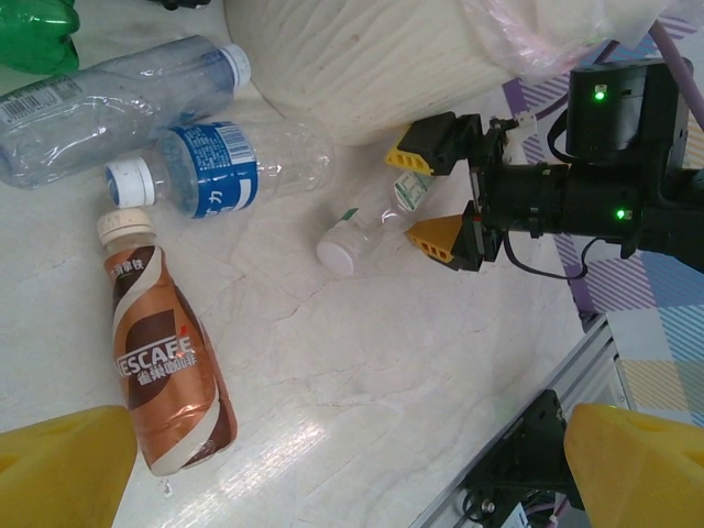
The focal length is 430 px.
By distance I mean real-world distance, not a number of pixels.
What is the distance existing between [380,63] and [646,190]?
0.19 meters

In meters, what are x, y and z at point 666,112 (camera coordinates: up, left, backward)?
(0.092, -0.193, -0.258)

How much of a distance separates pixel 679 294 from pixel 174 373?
0.69 meters

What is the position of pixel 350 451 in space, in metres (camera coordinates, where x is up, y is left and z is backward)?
(-0.164, -0.004, -0.380)

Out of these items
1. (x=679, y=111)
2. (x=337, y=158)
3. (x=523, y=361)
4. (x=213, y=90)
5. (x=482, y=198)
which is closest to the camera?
(x=679, y=111)

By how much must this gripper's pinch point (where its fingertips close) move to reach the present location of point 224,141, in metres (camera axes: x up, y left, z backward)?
(0.118, 0.081, -0.194)

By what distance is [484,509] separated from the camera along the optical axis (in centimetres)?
45.7

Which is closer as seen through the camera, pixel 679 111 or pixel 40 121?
pixel 40 121

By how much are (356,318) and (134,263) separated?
0.20m

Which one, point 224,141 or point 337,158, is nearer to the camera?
point 224,141

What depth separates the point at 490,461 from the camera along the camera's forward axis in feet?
1.55

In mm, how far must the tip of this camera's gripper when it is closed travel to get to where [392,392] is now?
339

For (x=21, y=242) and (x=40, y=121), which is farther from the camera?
(x=21, y=242)

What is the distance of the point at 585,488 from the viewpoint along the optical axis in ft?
0.29

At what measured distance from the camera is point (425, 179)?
1.312ft

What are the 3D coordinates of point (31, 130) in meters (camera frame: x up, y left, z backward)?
(0.074, 0.172, -0.234)

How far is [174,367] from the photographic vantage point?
252 mm

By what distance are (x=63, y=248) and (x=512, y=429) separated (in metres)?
0.49

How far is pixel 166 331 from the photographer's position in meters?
0.26

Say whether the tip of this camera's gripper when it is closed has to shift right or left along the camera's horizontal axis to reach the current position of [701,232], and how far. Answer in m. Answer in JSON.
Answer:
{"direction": "right", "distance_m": 0.214}

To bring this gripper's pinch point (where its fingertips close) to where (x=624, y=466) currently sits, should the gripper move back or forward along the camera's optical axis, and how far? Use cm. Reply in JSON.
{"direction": "back", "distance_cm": 1.7}

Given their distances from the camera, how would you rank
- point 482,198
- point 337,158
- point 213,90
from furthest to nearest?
point 337,158 → point 482,198 → point 213,90

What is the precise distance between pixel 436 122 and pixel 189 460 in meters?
0.30

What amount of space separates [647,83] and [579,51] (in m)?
0.05

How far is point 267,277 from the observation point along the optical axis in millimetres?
359

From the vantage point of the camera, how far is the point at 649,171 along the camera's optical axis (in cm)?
27.0

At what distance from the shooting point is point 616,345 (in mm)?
710
